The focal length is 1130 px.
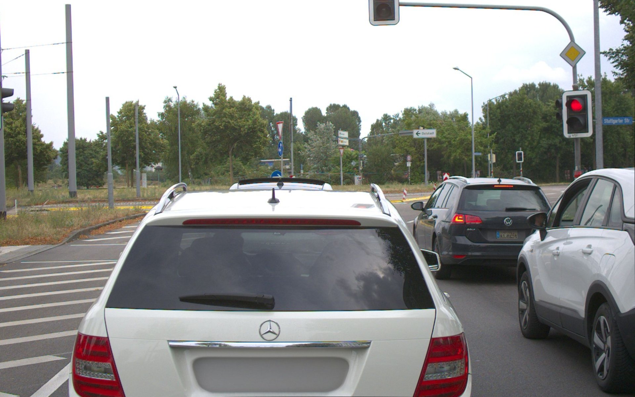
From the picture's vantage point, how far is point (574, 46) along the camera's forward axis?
23.9 m

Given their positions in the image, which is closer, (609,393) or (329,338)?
(329,338)

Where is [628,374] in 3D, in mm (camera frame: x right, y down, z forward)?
(2085, 1187, 7540)

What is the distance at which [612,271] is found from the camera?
7.78m

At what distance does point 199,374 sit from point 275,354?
31 centimetres

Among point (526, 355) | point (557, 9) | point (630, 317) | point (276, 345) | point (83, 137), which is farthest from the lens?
point (83, 137)

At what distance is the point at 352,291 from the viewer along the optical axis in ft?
14.7

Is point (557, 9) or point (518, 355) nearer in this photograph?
point (518, 355)

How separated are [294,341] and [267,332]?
11 centimetres

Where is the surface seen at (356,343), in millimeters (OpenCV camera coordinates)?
(156, 559, 4287)

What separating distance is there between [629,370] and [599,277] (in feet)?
2.70

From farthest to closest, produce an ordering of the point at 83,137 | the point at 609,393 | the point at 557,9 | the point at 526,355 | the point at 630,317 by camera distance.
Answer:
the point at 83,137 > the point at 557,9 > the point at 526,355 > the point at 609,393 > the point at 630,317

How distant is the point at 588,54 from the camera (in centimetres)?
2390

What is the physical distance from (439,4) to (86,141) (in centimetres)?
2915

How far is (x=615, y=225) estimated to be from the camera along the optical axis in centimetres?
814

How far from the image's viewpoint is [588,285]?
27.8 feet

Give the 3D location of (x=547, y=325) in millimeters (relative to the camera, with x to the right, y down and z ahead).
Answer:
(2085, 1163, 10179)

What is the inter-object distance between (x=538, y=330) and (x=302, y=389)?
634 cm

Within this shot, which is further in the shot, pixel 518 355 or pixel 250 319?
pixel 518 355

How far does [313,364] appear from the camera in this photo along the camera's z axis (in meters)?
4.29

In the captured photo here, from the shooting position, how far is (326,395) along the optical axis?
4176mm

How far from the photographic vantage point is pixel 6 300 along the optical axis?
13508mm

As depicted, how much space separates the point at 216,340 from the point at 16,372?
492 centimetres
